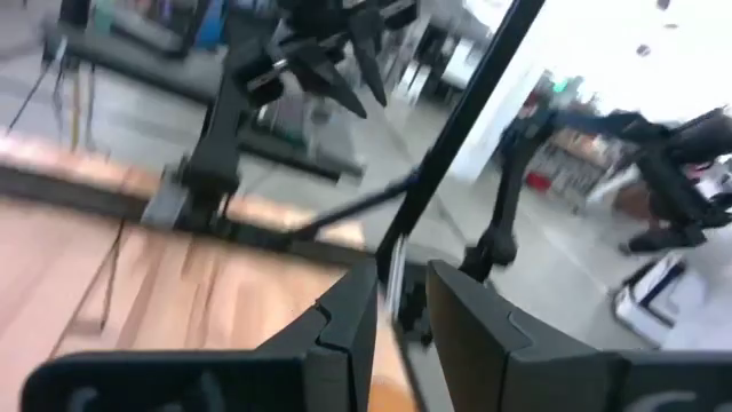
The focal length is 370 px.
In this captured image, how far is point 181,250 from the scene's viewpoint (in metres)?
0.61

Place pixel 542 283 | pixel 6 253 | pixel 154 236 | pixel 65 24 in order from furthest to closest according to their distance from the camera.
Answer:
pixel 542 283 > pixel 65 24 > pixel 154 236 > pixel 6 253

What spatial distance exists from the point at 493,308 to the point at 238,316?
0.54m

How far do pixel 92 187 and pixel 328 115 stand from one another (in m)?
0.84

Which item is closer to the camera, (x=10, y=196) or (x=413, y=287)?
(x=10, y=196)

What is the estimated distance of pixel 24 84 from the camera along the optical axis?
208.5cm

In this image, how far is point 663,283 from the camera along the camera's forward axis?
294.5 cm

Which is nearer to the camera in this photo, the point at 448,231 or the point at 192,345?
the point at 192,345

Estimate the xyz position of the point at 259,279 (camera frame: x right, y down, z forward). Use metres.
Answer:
(-0.187, 0.119, 0.629)

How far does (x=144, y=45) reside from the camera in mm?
888

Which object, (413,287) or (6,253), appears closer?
(6,253)

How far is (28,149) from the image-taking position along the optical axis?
64.0cm

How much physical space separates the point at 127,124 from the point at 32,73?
2.084ft

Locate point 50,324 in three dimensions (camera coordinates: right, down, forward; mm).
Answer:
(-370, 133, 426)

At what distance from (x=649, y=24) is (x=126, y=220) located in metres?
5.07

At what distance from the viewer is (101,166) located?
0.69 meters

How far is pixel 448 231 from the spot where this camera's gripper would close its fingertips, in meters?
3.19

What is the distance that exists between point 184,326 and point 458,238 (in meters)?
2.88

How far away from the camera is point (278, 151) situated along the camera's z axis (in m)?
0.94

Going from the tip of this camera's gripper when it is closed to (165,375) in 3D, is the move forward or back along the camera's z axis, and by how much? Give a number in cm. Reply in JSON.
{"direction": "back", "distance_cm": 7.5}

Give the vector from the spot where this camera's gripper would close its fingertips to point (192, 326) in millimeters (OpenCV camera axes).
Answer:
(-250, 140, 392)

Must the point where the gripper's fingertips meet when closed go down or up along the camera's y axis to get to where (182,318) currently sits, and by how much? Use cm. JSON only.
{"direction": "down", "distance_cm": 13.0}

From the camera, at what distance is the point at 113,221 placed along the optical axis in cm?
59.6

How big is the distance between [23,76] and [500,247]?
9.157ft

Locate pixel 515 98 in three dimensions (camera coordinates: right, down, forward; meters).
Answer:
(1.623, -1.230, 4.097)

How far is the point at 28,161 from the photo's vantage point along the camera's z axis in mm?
616

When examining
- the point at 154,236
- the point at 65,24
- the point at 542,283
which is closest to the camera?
the point at 154,236
